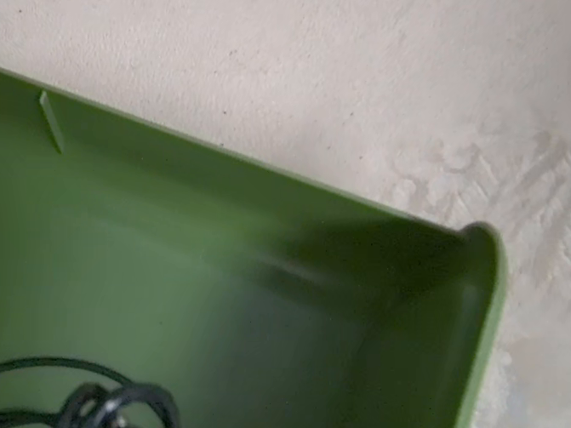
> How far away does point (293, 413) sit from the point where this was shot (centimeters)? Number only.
17.8
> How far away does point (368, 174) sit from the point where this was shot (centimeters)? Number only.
20.6
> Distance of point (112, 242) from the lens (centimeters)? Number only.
18.1
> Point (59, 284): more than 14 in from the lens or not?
Nope.
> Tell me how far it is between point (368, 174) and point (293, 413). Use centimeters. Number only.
7.7
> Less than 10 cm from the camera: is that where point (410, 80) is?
Nope.
